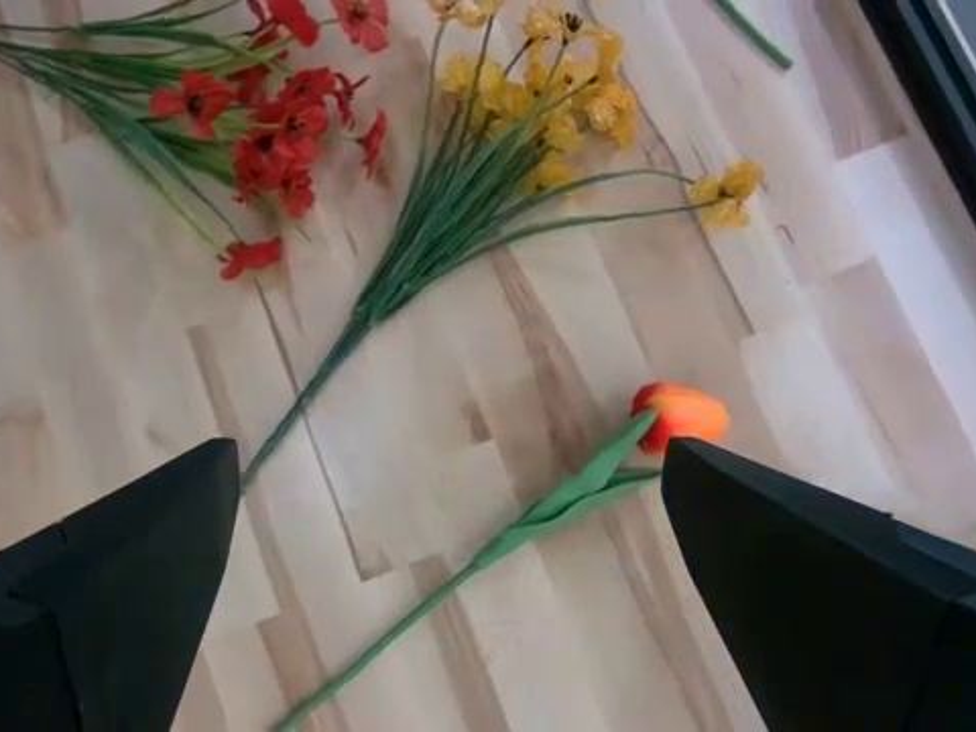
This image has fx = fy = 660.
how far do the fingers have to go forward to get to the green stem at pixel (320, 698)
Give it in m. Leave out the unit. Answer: 0.148
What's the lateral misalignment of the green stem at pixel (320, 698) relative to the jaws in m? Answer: left: 0.053
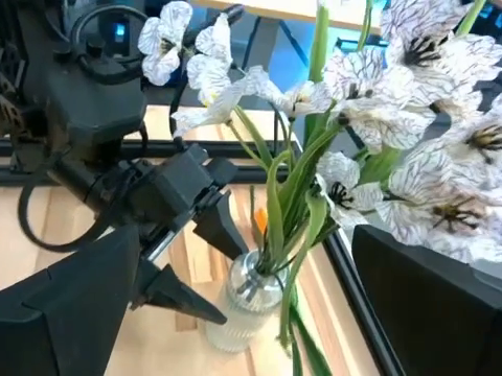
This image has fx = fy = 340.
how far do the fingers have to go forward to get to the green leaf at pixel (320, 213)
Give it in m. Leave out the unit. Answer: 0.029
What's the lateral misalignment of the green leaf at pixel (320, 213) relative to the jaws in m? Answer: right: 0.029
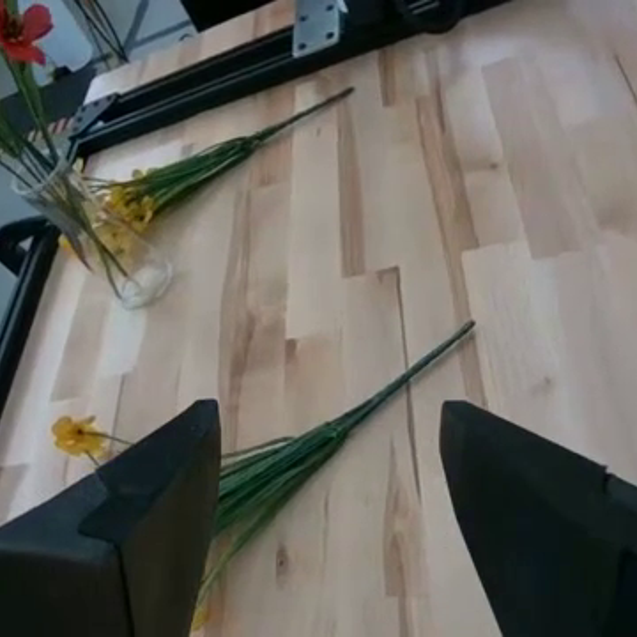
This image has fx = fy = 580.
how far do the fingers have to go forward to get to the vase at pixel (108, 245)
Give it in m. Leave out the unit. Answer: 0.369
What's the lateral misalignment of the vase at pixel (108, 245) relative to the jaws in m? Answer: left: 0.153
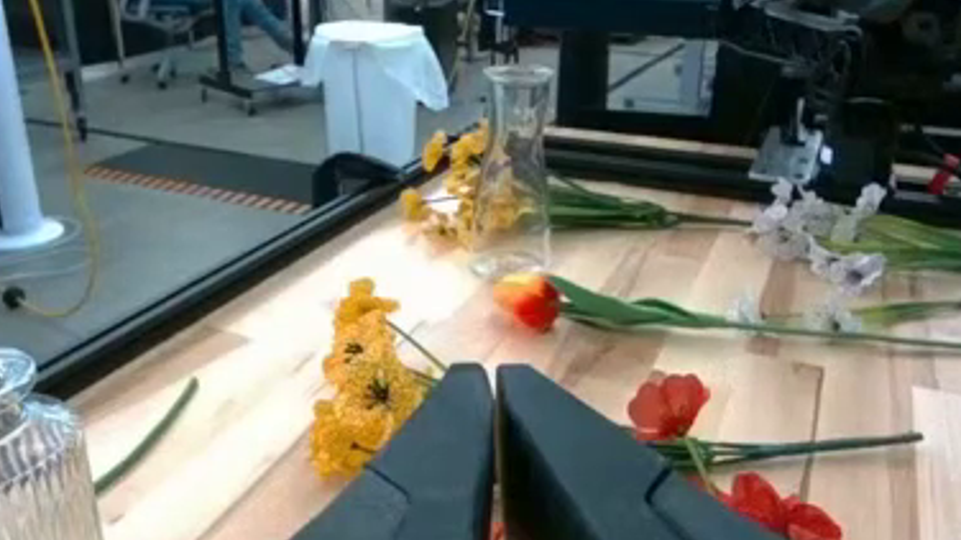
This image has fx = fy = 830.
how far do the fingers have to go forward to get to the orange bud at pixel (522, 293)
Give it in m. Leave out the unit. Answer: 0.368
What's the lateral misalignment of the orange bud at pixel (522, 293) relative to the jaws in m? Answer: right: 0.052
